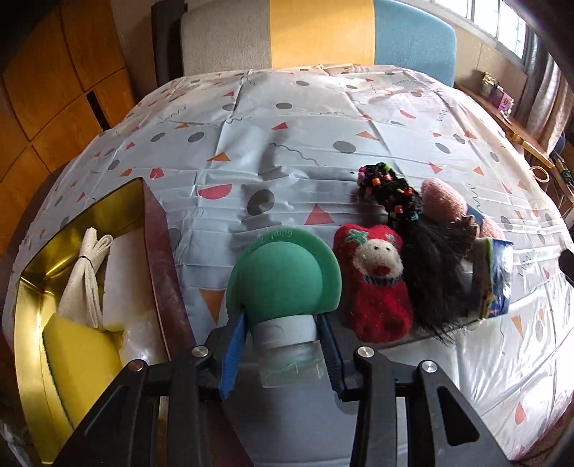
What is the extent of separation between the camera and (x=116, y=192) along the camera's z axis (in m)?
0.175

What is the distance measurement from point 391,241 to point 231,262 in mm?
133

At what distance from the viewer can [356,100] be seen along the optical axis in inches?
14.96

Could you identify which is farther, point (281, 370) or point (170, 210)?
point (170, 210)

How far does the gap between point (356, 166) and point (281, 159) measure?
0.090 meters

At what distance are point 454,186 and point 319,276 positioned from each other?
274mm

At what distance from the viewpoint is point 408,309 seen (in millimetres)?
138

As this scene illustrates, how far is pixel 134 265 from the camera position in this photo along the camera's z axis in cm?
16.4

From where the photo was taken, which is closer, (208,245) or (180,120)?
(208,245)

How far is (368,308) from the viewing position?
0.446 feet

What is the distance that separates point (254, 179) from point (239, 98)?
0.260 metres

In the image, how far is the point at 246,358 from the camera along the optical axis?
0.144 meters

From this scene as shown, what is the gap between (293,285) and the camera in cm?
10.3

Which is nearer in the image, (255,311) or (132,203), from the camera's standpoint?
(255,311)

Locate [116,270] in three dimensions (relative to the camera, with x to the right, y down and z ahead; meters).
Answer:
(-0.153, 0.017, 0.161)

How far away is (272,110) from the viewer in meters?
0.340

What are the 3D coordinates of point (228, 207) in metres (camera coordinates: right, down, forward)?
(-0.055, -0.044, 0.219)

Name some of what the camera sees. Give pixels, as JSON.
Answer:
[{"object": "yellow sponge", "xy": [79, 363]}, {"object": "cream folded strap", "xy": [86, 273]}]
